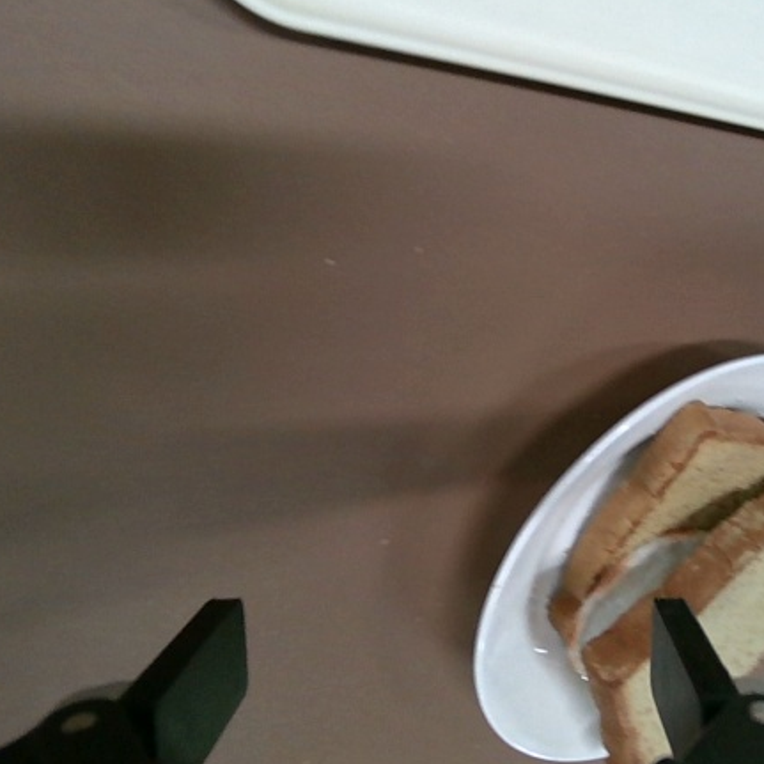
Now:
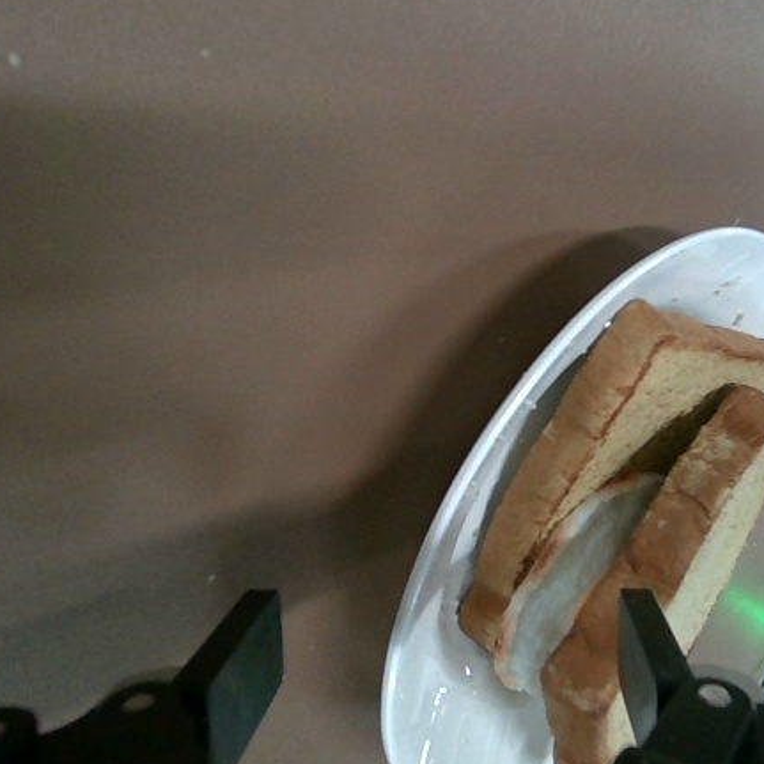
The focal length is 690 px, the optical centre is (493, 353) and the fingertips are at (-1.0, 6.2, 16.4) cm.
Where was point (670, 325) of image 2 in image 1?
[715, 423]
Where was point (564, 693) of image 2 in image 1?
[593, 666]
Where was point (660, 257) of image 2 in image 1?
[715, 372]
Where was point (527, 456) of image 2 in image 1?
[608, 501]
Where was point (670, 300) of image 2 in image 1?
[735, 401]
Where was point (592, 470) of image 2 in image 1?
[654, 519]
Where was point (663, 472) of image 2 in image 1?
[709, 531]
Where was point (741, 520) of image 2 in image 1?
out of view
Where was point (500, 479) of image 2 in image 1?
[589, 514]
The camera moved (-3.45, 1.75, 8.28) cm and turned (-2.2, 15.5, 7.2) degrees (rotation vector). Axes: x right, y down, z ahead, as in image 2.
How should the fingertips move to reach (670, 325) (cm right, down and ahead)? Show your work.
Match in image 1: (715, 423)
Lens distortion: small
Corrected for the turn = (715, 423) rotated by (2.2, -15.5, -7.2) degrees = (526, 378)
Disparity in x = 526 - 670 = -144 px
Pixels from centre = 526 - 493 = 33 px
Depth = (focal length * move right - pixels from centre * move ahead) / disparity = (690 * (-3.45) - 33 * 8.28) / (-144) = (-2380.5 - 273.24) / (-144) = -2653.74 / (-144) = 18.4 cm
Right of the camera = (x - centre x) * depth / focal length = (670 - 493) * 18.4 / 690 = 4.7 cm
Down from the camera = (y - centre y) * depth / focal length = (325 - 353) * 18.4 / 690 = -0.7 cm
From the fingertips = (right, down, depth) - fingertips = (4.7, -0.7, 18.4) - (-1.0, 6.2, 16.4) = (5.7, -6.9, 2.0) cm
Between the fingers? no
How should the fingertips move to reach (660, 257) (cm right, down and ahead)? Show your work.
Match in image 1: (715, 372)
Lens distortion: small
Corrected for the turn = (715, 372) rotated by (2.2, -15.5, -7.2) degrees = (521, 330)
Disparity in x = 521 - 660 = -139 px
Pixels from centre = 521 - 493 = 28 px
Depth = (focal length * move right - pixels from centre * move ahead) / disparity = (690 * (-3.45) - 28 * 8.28) / (-139) = (-2380.5 - 231.84) / (-139) = -2612.34 / (-139) = 18.8 cm
Right of the camera = (x - centre x) * depth / focal length = (660 - 493) * 18.8 / 690 = 4.6 cm
Down from the camera = (y - centre y) * depth / focal length = (257 - 353) * 18.8 / 690 = -2.6 cm
From the fingertips = (right, down, depth) - fingertips = (4.6, -2.6, 18.8) - (-1.0, 6.2, 16.4) = (5.6, -8.8, 2.4) cm
Between the fingers? no
